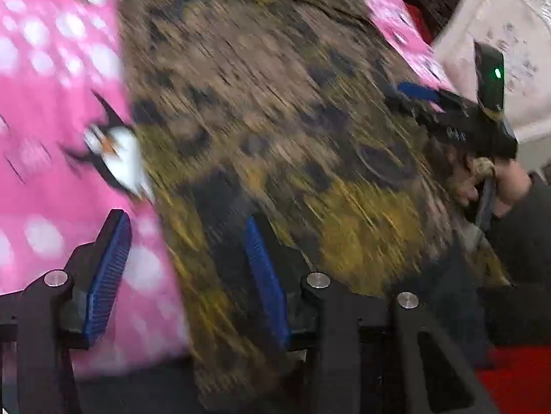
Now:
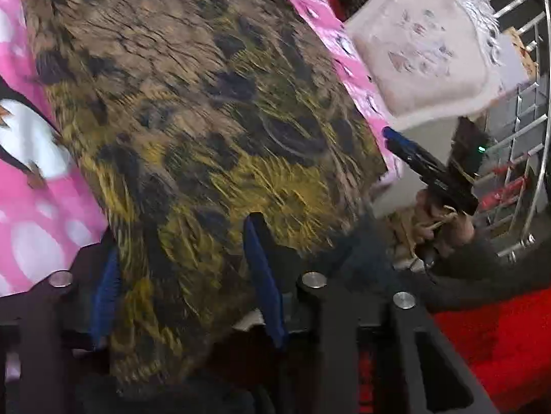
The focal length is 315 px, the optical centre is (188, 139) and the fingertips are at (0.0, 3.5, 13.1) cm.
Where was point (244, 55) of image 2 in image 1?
[337, 86]
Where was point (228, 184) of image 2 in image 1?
[323, 208]
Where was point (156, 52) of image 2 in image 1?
[255, 86]
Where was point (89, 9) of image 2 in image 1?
[189, 47]
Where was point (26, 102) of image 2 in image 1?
[135, 135]
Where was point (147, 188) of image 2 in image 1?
[246, 211]
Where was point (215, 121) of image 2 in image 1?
[312, 150]
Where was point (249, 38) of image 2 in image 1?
[341, 69]
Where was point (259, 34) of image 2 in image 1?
[350, 64]
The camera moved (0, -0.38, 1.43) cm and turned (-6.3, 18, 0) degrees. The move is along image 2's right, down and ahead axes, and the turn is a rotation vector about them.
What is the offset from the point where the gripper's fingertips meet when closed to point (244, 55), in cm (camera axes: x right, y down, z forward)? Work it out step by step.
Same point in image 1: (337, 86)
Lens distortion: too large to triangulate
Estimated depth ~ 27.6 cm
Right of the camera ~ 5.1 cm
Down from the camera ~ -7.6 cm
Offset = (right, down, depth) - fingertips = (5.1, -7.6, 27.6) - (0.0, 3.5, 13.1) = (5.1, -11.1, 14.5) cm
If I closed now, would that point be between the fingertips? no
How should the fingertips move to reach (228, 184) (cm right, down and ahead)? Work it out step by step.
Same point in image 1: (323, 208)
Lens distortion: too large to triangulate
Estimated depth ~ 18.2 cm
Right of the camera = (x - centre x) * depth / focal length = (228 - 188) * 18.2 / 315 = 2.3 cm
Down from the camera = (y - centre y) * depth / focal length = (184 - 139) * 18.2 / 315 = 2.6 cm
Offset = (right, down, depth) - fingertips = (2.3, 2.6, 18.2) - (0.0, 3.5, 13.1) = (2.3, -0.9, 5.1) cm
If I closed now, would that point be between the fingertips? no
